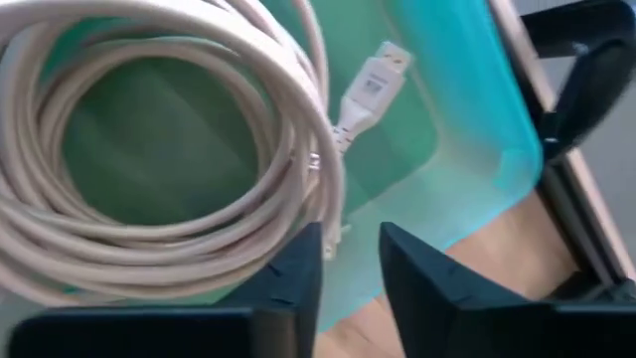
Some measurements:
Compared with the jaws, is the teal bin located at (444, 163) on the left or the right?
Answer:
right
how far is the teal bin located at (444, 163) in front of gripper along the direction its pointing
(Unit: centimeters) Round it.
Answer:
9 cm
